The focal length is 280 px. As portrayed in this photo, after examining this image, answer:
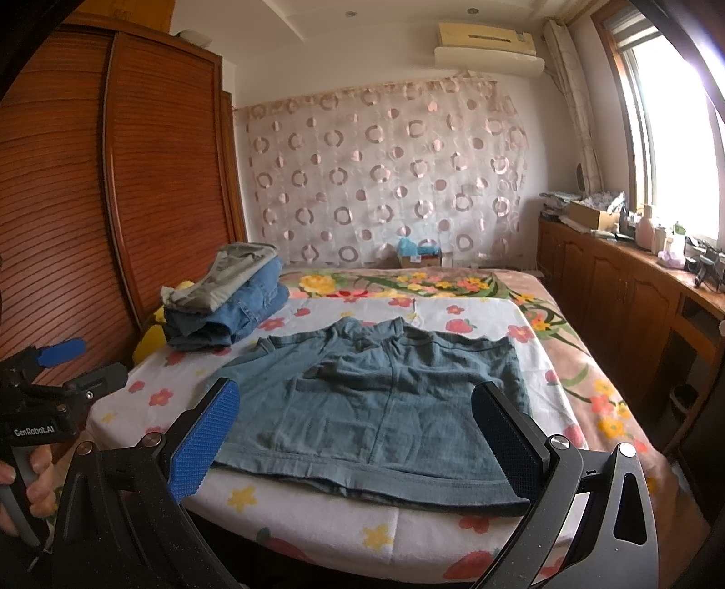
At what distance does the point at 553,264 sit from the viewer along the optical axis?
1705 mm

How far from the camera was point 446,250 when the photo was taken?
83.93 inches

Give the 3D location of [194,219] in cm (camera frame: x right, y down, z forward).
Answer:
(-74.7, -34.0, 105.9)

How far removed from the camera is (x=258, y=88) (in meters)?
1.842

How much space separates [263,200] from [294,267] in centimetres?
64.9

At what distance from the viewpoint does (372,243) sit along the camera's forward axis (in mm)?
2223

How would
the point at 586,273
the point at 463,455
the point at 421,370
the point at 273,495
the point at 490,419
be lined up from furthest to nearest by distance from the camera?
the point at 586,273
the point at 421,370
the point at 463,455
the point at 273,495
the point at 490,419

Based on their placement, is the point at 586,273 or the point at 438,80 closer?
the point at 586,273

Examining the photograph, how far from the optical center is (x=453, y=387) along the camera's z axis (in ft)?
1.002

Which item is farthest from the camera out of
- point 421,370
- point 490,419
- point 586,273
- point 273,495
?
point 586,273

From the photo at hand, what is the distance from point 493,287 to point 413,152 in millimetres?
1237

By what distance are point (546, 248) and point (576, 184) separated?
0.683m

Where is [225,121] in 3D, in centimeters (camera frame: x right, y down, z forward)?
(-72.9, -94.0, 116.6)

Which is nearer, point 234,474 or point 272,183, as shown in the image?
point 234,474

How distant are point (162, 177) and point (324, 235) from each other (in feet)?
4.910

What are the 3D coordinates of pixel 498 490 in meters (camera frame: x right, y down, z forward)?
(0.114, 0.160, 0.169)

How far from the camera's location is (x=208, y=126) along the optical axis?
1.058 meters

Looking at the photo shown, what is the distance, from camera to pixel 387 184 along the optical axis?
6.661 ft

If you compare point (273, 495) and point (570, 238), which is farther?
point (570, 238)

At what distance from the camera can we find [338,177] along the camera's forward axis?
80.88 inches

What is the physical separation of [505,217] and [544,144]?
0.746 m

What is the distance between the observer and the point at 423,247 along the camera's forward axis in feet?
6.925

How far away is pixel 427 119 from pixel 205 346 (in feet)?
6.822
